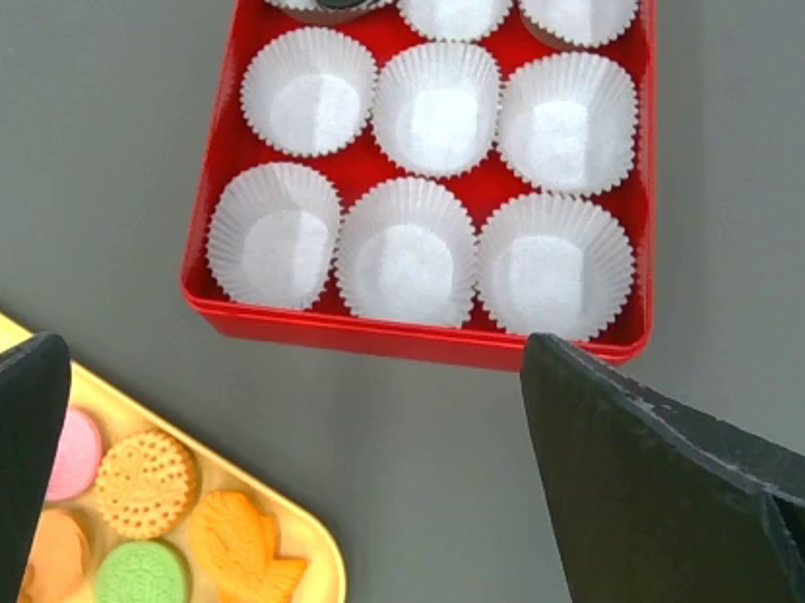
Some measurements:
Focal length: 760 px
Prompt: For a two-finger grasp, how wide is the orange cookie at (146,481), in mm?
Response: Measured across, the orange cookie at (146,481) comes to 46mm.

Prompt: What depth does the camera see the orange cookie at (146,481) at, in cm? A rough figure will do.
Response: The depth of the orange cookie at (146,481) is 35cm.

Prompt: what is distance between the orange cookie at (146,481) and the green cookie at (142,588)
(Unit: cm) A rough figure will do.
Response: The distance from the orange cookie at (146,481) to the green cookie at (142,588) is 5cm.

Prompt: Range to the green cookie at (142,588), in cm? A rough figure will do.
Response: The range from the camera to the green cookie at (142,588) is 34cm.

